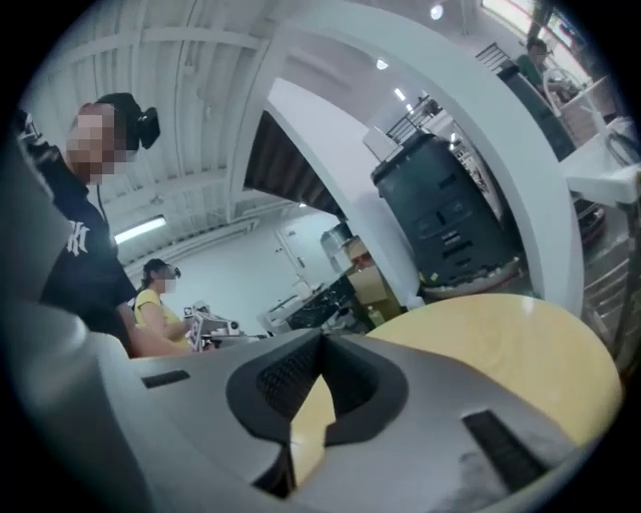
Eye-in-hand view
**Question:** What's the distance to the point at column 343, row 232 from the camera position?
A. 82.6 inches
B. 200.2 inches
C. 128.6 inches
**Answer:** A.

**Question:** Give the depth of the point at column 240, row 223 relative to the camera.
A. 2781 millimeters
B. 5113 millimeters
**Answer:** A.

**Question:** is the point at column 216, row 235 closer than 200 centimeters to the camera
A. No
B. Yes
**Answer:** A.

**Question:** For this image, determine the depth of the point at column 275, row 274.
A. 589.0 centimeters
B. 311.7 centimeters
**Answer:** B.

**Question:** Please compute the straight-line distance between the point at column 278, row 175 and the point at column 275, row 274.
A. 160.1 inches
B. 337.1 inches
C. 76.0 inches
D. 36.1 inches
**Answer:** C.

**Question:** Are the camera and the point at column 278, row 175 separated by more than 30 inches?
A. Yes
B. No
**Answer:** A.

